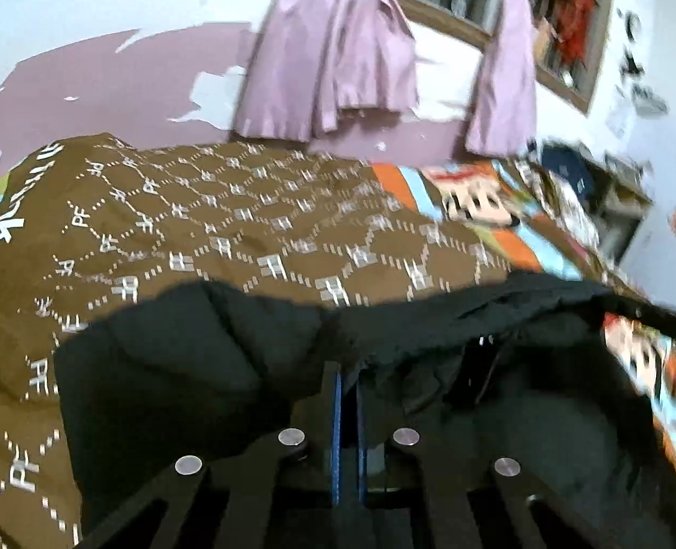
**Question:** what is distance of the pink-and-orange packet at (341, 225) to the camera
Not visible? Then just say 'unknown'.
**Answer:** unknown

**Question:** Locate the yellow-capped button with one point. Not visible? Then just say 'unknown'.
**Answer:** unknown

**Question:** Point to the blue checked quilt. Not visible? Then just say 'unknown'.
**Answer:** unknown

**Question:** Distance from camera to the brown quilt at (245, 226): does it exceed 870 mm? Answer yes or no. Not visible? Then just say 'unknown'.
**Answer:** No.

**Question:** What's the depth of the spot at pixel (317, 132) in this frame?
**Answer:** About 743 mm.

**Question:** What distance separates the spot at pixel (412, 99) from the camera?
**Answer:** About 820 mm.

